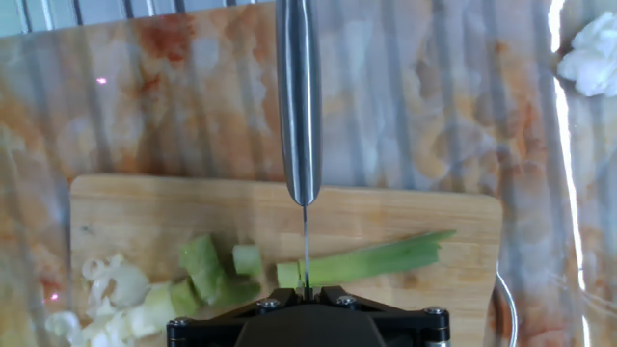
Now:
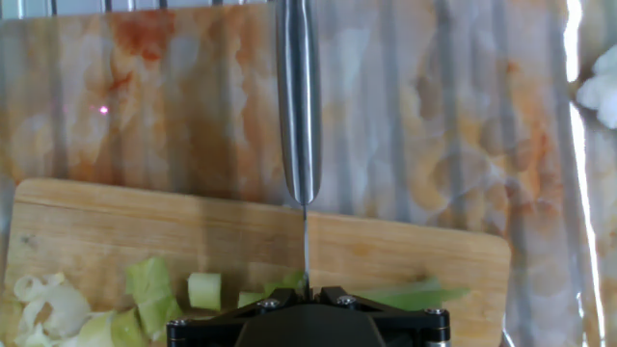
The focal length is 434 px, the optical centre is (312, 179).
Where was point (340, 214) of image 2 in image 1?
[356, 187]
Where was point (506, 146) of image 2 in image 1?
[496, 117]
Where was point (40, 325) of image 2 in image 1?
[106, 298]
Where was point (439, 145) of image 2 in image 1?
[438, 120]
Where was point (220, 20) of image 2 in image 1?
[235, 20]
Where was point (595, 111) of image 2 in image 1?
[573, 81]
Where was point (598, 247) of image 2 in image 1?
[577, 199]
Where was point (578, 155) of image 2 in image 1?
[560, 121]
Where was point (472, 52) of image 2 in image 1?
[465, 34]
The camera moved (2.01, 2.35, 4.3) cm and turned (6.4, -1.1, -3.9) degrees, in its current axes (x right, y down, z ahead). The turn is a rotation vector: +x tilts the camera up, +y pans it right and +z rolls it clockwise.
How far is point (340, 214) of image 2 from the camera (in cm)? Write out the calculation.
In image 1: (356, 187)
Lens distortion: small
With the camera's turn undone = (356, 187) rotated by (-6.4, 1.1, 3.9) degrees = (363, 239)
Shift in y = 239 − 214 = 25 px
Pixels from centre = 239 − 179 = 60 px
Depth = (focal length × move down − pixels from centre × move ahead) / shift = (434 × 2.35 − 60 × 4.3) / 25 = (1019.9 − 258) / 25 = 761.9 / 25 = 30.5 cm
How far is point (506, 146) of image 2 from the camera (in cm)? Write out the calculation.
In image 1: (496, 117)
Lens distortion: small
With the camera's turn undone = (496, 117) rotated by (-6.4, 1.1, 3.9) degrees = (507, 178)
Shift in y = 178 − 146 = 32 px
Pixels from centre = 178 − 179 = -1 px
Depth = (focal length × move down − pixels from centre × move ahead) / shift = (434 × 2.35 − (-1) × 4.3) / 32 = (1019.9 − (-4.3)) / 32 = 1024.2 / 32 = 32.0 cm
